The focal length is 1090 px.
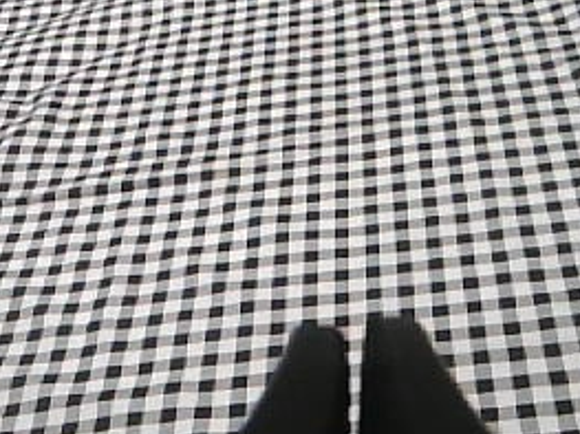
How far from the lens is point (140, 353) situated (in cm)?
71.5

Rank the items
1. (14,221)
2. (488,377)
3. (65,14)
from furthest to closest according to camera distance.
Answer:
1. (65,14)
2. (14,221)
3. (488,377)

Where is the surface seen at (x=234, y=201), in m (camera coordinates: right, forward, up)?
(-0.040, 0.808, 0.012)

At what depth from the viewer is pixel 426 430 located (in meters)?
0.094

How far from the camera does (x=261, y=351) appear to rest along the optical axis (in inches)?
27.23

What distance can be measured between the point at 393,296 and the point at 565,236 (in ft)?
0.390

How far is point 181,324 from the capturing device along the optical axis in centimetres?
72.5

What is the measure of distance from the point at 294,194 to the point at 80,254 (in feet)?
0.526

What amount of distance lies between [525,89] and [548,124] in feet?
0.165

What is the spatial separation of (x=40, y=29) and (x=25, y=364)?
1.465 ft

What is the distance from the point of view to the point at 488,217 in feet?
2.408

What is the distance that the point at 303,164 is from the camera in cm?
82.2

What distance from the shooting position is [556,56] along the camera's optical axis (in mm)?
851

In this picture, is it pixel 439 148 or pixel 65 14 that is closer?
pixel 439 148

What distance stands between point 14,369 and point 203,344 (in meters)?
0.128

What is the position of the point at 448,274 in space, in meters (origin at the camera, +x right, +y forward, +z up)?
(0.103, 0.703, -0.037)

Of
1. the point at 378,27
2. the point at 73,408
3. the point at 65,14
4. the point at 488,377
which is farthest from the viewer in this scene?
the point at 65,14

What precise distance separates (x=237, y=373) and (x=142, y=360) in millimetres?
68

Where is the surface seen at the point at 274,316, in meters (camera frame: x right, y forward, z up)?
(-0.009, 0.713, -0.064)

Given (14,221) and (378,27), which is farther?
(378,27)

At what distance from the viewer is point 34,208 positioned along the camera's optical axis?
85.6 centimetres

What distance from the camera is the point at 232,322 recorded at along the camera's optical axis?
0.716 meters

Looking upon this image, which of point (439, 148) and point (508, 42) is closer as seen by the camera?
point (439, 148)
